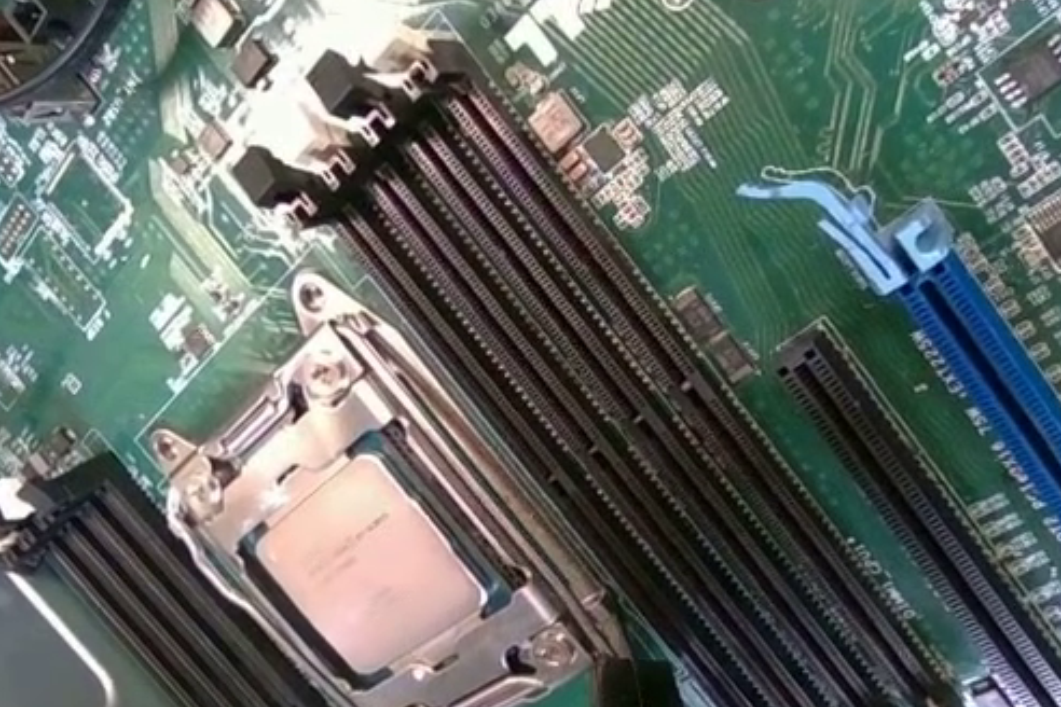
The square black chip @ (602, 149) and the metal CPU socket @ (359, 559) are 9 centimeters apart.
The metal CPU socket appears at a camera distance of 17 centimeters.
